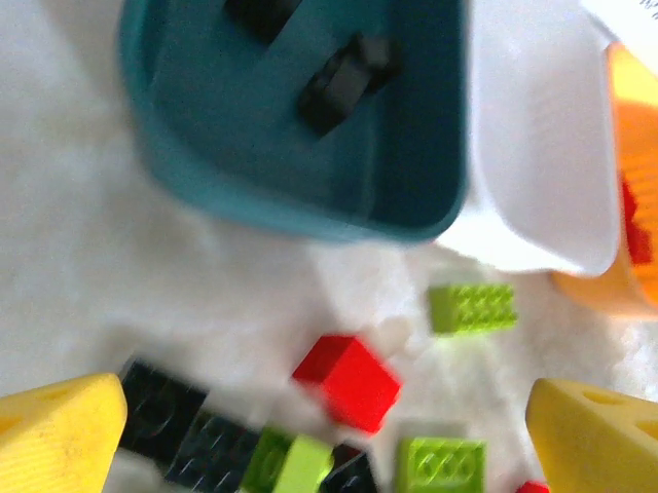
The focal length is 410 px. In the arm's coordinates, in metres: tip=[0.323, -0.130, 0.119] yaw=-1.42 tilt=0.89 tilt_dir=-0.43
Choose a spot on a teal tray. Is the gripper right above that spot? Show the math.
Teal tray: pixel (224, 141)
Spot straight below the gripper: (189, 374)
Offset right in the picture ≈ 0.005 m
Offset up in the picture ≈ 0.115 m
Picture right, in the arm's axes = (cos(yaw), sin(yaw)) = (cos(-1.42), sin(-1.42)) = (0.150, -0.989)
Picture up, in the arm's axes = (-sin(yaw), cos(yaw)) = (0.989, 0.150)
Move = offset right · picture right + offset up · picture up = 0.005 · (0.150, -0.989) + 0.115 · (0.989, 0.150) = (0.114, 0.012) m
Goal = tip + move = (0.323, -0.130) + (0.114, 0.012) = (0.437, -0.118) m
Distance to move = √(0.114² + 0.012²) = 0.115 m
Lined up (within 0.02 m)? 0.115 ≥ 0.02, so no
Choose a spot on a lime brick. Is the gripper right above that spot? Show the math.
Lime brick: pixel (469, 308)
Spot straight below the gripper: (189, 374)
Offset right in the picture ≈ 0.167 m
Offset up in the picture ≈ 0.039 m
Picture right, in the arm's axes = (cos(yaw), sin(yaw)) = (cos(-1.42), sin(-1.42)) = (0.150, -0.989)
Picture up, in the arm's axes = (-sin(yaw), cos(yaw)) = (0.989, 0.150)
Move = offset right · picture right + offset up · picture up = 0.167 · (0.150, -0.989) + 0.039 · (0.989, 0.150) = (0.064, -0.159) m
Goal = tip + move = (0.323, -0.130) + (0.064, -0.159) = (0.387, -0.289) m
Distance to move = √(0.064² + (-0.159)²) = 0.171 m
Lined up (within 0.02 m)? 0.171 ≥ 0.02, so no
